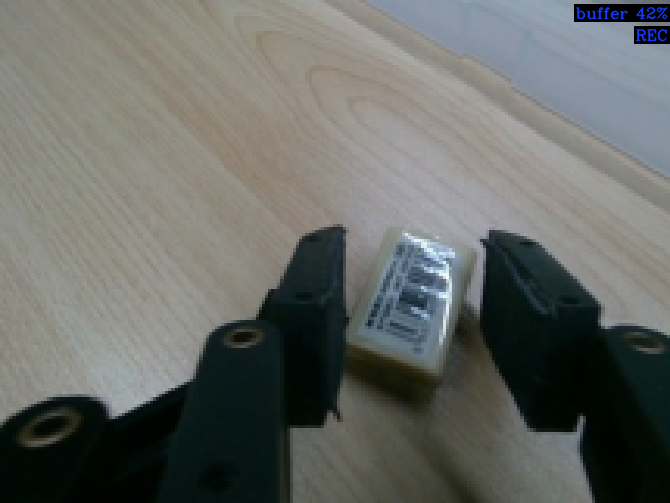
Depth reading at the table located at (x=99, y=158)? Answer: 15.0 centimetres
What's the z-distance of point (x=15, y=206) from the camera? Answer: 14.3 centimetres
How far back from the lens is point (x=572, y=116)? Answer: 13.9 centimetres
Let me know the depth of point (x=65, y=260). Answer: 13.1 centimetres
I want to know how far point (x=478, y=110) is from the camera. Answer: 14.5 centimetres
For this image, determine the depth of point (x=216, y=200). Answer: 13.7 centimetres
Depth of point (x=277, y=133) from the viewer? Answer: 14.8 centimetres
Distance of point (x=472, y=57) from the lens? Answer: 15.7 centimetres
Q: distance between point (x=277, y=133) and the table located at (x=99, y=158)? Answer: 5.6 centimetres
